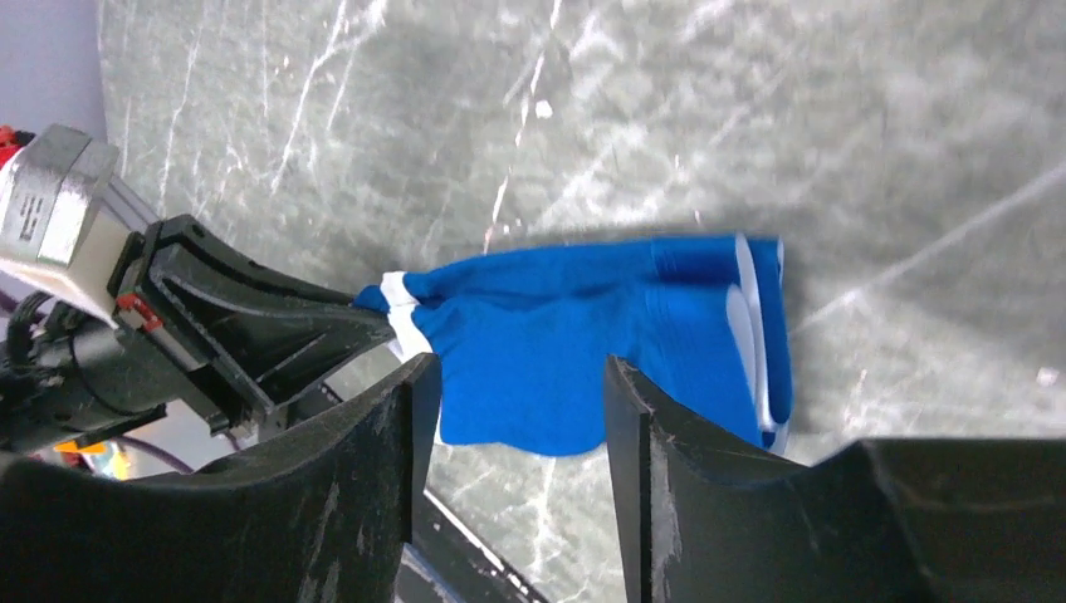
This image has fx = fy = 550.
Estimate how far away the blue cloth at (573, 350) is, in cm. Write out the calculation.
Real size ≈ 10.2 cm
Edge pixels: (569, 246), (578, 452)
Size in pixels = √((578 − 569)² + (452 − 246)²) = 206 px
Depth = focal length × real size / size in pixels = 550 × 10.2 / 206 = 27.2 cm
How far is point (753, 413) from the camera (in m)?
0.197
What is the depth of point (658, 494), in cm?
7.9
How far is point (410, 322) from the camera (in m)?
0.299
